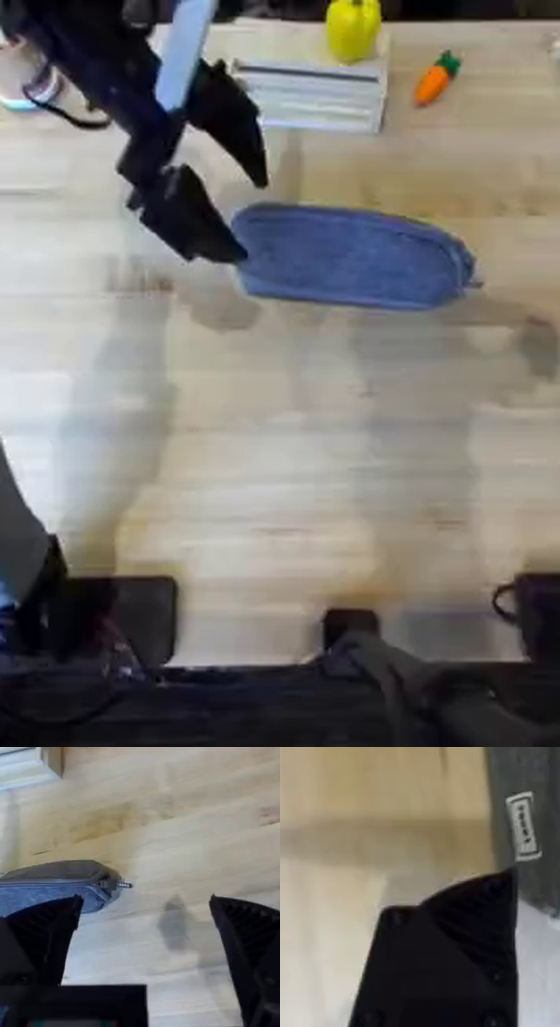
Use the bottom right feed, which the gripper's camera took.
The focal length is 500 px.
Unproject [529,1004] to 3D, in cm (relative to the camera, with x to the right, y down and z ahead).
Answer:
(6.9, 7.4, 31.1)

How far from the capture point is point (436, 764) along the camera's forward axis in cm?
30.7

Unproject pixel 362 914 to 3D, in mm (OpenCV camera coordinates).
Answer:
(-33, 16, 312)

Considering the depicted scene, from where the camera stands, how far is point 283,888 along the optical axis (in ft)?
1.029

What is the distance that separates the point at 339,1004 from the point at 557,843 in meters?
0.168

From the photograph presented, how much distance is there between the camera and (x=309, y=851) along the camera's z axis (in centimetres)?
31.2

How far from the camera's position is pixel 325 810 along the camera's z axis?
0.311m

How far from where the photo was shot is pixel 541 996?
31.0cm

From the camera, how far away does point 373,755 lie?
30.8cm

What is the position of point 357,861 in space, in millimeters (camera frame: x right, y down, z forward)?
(-36, -16, 311)

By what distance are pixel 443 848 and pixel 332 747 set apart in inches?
3.48

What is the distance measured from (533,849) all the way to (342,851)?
0.120 metres

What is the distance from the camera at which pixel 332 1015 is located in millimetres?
316

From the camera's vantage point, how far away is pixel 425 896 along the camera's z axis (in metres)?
0.310

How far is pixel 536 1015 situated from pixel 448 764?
0.547 feet

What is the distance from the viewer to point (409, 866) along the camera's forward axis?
0.310 metres
